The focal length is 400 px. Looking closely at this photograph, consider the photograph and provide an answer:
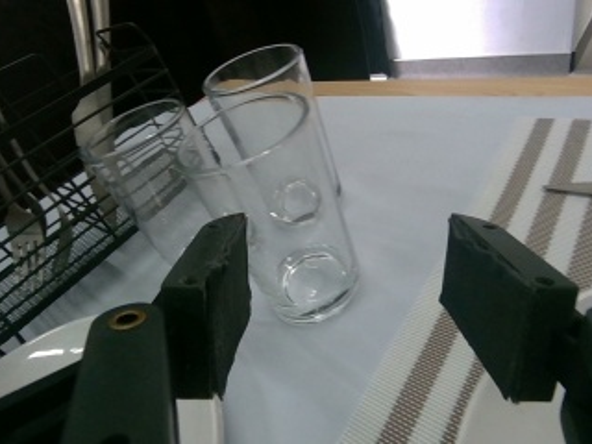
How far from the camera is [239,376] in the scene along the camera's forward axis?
21.4 centimetres

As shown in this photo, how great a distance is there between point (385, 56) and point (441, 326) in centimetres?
193.4

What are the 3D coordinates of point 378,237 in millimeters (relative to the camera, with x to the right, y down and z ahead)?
(53, 10, 254)

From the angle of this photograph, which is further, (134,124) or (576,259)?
(134,124)

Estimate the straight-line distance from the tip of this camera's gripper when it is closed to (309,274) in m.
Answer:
0.088

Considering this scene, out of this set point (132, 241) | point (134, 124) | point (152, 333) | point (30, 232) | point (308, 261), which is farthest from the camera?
point (132, 241)

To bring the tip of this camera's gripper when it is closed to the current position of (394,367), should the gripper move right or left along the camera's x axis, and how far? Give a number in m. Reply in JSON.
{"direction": "right", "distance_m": 0.034}

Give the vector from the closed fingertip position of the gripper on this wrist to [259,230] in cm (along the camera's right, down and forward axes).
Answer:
(-2.9, -0.3, 6.4)

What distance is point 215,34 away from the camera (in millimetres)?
1392

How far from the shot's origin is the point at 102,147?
239 millimetres

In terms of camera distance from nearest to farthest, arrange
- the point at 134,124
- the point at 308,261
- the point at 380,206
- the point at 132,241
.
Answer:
the point at 308,261 < the point at 134,124 < the point at 380,206 < the point at 132,241

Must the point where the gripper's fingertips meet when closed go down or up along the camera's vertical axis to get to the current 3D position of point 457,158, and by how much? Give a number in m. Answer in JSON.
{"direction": "up", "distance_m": 0.052}

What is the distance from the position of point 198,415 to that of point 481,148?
0.248 m

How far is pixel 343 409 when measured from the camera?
0.182 m

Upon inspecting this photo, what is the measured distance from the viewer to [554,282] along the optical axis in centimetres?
6.8

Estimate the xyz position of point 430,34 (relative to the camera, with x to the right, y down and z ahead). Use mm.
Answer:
(585, -818, 1718)

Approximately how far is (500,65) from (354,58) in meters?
0.657

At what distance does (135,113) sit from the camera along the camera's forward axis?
0.251m

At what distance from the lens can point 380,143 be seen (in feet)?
1.097

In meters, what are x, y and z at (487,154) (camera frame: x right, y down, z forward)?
(0.135, -0.048, 0.277)

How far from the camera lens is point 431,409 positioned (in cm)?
16.8

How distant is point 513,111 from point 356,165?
0.127 m

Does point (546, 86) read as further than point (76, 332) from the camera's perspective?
Yes

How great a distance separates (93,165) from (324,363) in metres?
0.157

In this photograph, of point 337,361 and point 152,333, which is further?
point 337,361

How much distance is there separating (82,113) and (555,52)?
172.9 cm

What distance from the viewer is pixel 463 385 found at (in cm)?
17.1
